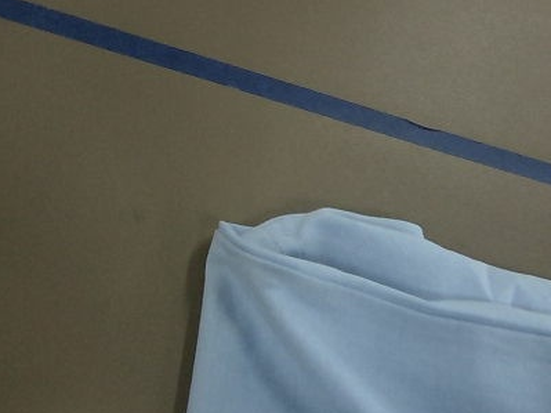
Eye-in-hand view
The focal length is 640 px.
Is the spot at (39, 275) at less than 49 centimetres from the camera? Write 1 for yes and 0 for no. 1
Is the spot at (460, 256) at less than 60 centimetres from the camera? Write 1 for yes and 0 for no. 1
Is the spot at (484, 111) at less than 20 centimetres from the camera? Write 1 for yes and 0 for no. 0
Is the spot at (144, 381) at less than 10 centimetres from the camera? Write 1 for yes and 0 for no. 0
Is the spot at (369, 221) at less than 30 centimetres from the camera? Write 1 for yes and 0 for no. 1
